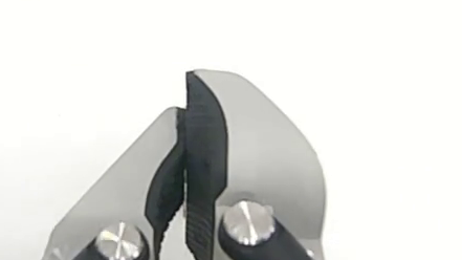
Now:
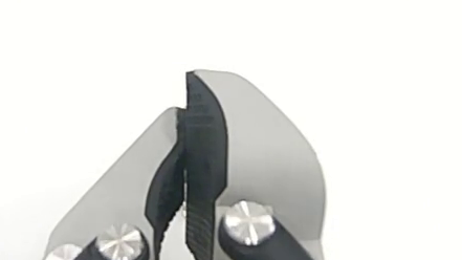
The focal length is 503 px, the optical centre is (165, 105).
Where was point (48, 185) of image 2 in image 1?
[94, 85]
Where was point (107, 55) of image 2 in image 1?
out of view
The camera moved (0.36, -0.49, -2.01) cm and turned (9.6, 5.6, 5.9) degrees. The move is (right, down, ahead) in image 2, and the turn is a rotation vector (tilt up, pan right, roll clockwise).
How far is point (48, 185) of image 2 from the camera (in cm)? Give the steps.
Match in image 1: (94, 85)
Lens distortion: small
With the camera's turn undone = (94, 85) rotated by (-9.6, -5.6, -5.9) degrees = (45, 180)
Disparity in y = 180 - 185 = -5 px, too small to triangulate
Depth by eye ≈ 20.6 cm
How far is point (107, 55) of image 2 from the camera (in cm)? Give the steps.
Match in image 1: out of view, so can't triangulate
Depth by eye ≈ 24.4 cm
